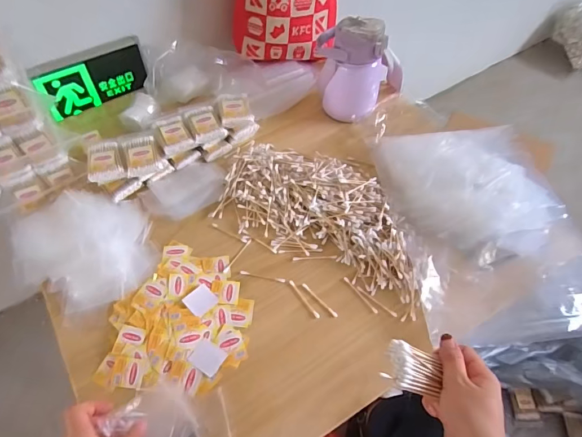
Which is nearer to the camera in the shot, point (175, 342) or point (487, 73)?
point (175, 342)

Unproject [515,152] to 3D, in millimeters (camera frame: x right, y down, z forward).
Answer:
(409, -119, 748)

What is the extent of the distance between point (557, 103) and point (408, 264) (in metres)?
1.562

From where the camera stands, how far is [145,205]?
66.6cm

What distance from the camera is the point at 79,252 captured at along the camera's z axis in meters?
0.586

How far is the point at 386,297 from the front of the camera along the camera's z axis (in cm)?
58.6

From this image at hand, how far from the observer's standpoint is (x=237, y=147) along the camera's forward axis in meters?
0.737

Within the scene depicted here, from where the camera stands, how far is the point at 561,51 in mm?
1896

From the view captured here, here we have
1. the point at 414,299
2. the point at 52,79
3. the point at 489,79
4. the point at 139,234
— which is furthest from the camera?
the point at 489,79

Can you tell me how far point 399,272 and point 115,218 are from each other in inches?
18.36

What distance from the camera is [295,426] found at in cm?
49.1

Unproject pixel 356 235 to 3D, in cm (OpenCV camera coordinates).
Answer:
(10.2, 2.8, 62.4)

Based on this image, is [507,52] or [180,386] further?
[507,52]

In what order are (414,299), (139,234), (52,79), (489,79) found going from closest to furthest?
1. (414,299)
2. (139,234)
3. (52,79)
4. (489,79)

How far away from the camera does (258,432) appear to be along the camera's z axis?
0.488m

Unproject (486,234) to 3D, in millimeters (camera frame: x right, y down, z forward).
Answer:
(294, 26, 610)

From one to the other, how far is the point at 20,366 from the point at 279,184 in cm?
103.5

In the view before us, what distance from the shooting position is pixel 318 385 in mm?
516

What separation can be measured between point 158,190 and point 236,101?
0.215 meters

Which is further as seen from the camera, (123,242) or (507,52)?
(507,52)

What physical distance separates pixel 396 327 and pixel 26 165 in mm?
633

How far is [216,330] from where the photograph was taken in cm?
55.5

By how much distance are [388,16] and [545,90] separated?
0.749 metres
